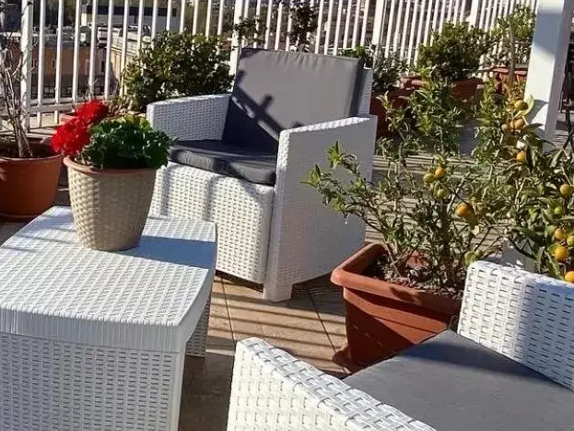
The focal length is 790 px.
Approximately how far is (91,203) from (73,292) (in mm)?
368

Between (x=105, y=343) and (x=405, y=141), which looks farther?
(x=405, y=141)

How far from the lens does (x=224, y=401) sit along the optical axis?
252 cm

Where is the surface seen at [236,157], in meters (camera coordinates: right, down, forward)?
(-0.23, -0.26, 3.53)

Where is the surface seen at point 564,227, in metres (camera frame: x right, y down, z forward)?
(0.76, 0.03, 2.40)

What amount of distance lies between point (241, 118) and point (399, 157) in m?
1.25

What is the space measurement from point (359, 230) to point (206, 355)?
1.24 meters

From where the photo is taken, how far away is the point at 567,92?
396 centimetres

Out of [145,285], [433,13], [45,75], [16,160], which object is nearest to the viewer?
[145,285]

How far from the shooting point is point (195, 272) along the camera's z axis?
2.24 metres

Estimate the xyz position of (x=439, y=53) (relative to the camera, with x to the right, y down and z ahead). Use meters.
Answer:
(1.35, -1.47, 7.39)

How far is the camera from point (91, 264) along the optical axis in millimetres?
2194

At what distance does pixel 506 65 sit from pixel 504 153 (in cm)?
605

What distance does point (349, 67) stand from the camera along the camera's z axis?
387 cm

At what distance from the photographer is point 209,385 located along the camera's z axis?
260 cm

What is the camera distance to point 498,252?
2.67 meters

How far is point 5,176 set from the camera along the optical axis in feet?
12.9

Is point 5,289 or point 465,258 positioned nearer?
point 5,289

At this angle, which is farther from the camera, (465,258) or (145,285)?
(465,258)

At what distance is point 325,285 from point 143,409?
6.12 ft

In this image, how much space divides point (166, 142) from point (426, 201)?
38.2 inches

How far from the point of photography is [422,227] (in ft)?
9.16

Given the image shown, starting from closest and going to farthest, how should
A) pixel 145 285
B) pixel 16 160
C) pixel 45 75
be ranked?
pixel 145 285
pixel 16 160
pixel 45 75
